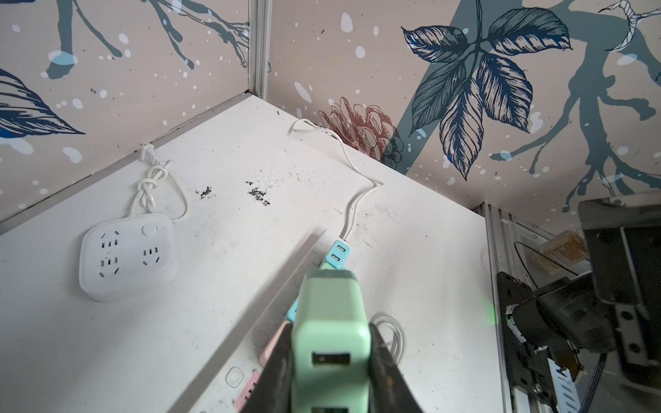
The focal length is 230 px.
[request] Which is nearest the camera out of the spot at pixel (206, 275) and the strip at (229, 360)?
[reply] The strip at (229, 360)
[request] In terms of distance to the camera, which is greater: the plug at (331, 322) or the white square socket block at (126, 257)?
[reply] The white square socket block
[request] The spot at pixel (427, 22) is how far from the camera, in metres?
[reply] 0.451 m
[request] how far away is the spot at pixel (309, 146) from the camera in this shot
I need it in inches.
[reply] 23.2 in
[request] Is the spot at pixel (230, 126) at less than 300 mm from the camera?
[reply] No
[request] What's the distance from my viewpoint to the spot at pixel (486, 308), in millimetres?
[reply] 430 mm
